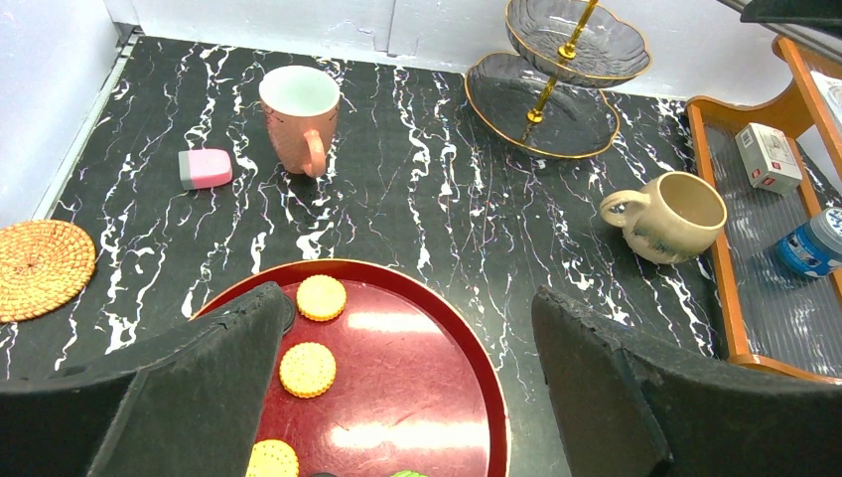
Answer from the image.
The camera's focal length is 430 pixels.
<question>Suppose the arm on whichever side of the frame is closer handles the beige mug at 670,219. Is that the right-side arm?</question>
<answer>Yes</answer>
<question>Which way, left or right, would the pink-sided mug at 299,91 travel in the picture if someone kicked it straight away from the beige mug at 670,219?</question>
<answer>Left</answer>
